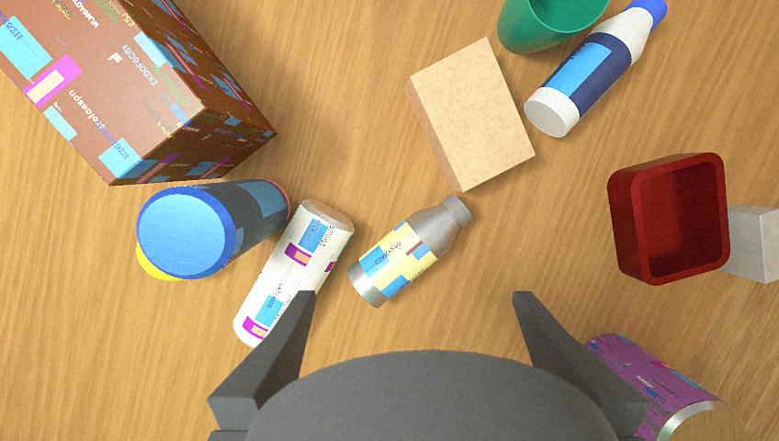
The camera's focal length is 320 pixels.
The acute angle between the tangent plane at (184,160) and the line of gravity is 0°.
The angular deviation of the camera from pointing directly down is 10°.
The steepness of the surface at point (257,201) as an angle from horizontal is 90°.
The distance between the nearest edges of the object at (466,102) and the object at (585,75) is 21 millimetres.
